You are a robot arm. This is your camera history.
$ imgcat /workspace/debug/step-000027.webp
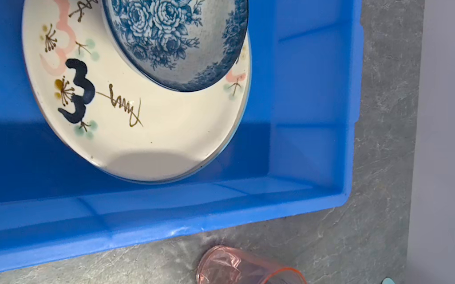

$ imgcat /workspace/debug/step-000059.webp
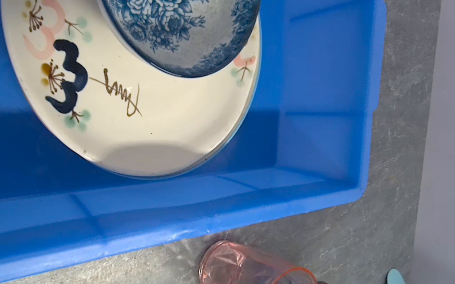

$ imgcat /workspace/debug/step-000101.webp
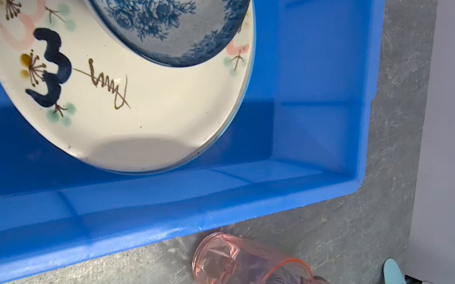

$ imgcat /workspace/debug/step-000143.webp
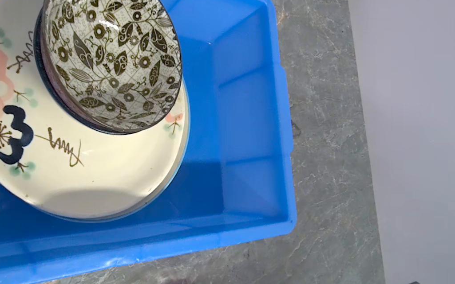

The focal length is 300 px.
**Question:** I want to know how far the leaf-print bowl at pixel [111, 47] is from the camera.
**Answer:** It's roughly 252 millimetres from the lens.

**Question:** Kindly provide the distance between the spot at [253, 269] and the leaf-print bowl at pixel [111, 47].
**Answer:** Just about 323 millimetres.

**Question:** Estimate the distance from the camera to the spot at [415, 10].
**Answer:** Its depth is about 657 millimetres.

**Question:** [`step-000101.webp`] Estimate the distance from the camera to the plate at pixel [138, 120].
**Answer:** Somewhere near 216 millimetres.

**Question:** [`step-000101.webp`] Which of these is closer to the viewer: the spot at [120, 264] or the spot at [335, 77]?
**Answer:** Looks like the spot at [120, 264].

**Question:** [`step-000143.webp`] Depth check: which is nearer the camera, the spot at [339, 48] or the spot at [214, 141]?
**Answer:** That would be the spot at [214, 141].

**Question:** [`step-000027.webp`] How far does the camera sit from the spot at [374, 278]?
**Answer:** 603 millimetres or so.

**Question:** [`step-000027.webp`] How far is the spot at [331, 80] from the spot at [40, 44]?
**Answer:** Estimated: 277 millimetres.

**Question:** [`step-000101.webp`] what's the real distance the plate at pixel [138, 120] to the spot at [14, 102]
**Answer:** ~86 millimetres

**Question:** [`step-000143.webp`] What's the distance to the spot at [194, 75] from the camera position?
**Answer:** The spot at [194, 75] sits about 389 millimetres away.

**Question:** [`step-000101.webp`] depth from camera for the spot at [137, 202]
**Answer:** It's about 196 millimetres away.

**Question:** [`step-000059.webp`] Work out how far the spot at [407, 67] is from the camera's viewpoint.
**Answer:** Roughly 575 millimetres from the viewpoint.

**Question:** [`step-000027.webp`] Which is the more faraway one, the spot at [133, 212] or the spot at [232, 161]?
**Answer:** That would be the spot at [232, 161].

